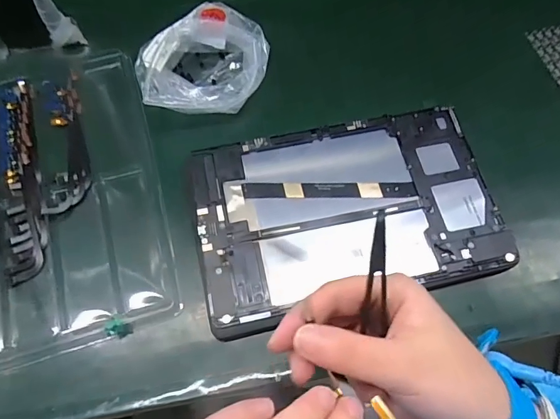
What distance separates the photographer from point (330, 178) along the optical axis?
0.348m

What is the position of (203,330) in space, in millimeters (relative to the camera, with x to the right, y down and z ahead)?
(-58, 92, 316)

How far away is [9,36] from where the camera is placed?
1.297 ft

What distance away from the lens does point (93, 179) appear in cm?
36.2

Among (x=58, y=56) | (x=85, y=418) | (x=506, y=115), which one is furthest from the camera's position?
(x=506, y=115)

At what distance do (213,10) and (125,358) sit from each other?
310 mm

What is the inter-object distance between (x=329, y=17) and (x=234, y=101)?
256mm

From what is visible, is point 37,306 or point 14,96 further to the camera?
point 14,96

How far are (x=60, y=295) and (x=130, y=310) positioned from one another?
60 millimetres

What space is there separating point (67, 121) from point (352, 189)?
0.270 m

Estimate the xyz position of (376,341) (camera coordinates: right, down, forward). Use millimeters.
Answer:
(44, 60, 187)

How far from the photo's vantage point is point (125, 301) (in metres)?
0.317

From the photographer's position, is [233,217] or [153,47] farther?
[153,47]

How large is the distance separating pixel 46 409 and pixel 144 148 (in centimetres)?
21.9

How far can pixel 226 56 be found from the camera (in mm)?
423

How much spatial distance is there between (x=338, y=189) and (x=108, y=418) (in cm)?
24.2

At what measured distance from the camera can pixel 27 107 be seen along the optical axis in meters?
0.392

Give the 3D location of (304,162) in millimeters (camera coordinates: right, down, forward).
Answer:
(21, -40, 354)

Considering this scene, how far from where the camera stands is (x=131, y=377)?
30.1 cm

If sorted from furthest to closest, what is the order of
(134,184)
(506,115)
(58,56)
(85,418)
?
(506,115)
(58,56)
(134,184)
(85,418)

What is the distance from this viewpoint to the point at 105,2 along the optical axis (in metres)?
0.459

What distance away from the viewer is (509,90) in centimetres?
51.4

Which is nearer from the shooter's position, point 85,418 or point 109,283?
point 85,418
